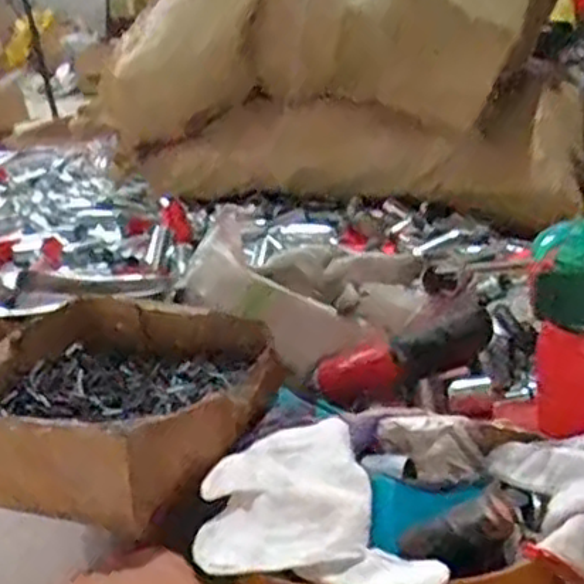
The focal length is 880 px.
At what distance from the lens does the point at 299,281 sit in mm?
693

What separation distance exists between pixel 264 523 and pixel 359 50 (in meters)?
0.768

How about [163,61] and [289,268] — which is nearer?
[289,268]

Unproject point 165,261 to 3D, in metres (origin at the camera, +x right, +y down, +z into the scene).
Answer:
(-0.152, -0.036, 1.054)

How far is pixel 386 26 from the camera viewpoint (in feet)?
3.414

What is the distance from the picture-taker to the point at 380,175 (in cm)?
121.3

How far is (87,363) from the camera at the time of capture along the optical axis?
58.3cm

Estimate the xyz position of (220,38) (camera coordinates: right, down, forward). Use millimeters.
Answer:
(-94, -331, 1172)

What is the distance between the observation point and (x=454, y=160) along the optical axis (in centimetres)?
112.7

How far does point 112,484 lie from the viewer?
43.0cm

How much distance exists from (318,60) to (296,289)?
0.510 metres

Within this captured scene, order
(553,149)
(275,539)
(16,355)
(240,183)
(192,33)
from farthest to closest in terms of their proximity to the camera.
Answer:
(240,183)
(192,33)
(553,149)
(16,355)
(275,539)

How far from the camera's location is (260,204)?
1148mm

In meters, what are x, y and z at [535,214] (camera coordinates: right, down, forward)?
(0.315, -0.099, 1.153)

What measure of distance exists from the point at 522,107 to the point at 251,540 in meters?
0.781

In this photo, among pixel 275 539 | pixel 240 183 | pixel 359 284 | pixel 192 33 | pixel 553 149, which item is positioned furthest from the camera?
pixel 240 183

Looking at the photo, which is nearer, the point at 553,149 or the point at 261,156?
the point at 553,149

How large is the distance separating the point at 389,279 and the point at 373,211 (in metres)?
0.470

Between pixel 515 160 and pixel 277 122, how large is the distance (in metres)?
0.325

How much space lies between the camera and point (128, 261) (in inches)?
40.78

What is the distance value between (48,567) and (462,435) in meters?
0.269

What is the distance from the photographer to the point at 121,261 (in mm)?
1037

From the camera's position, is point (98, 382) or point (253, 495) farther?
point (98, 382)
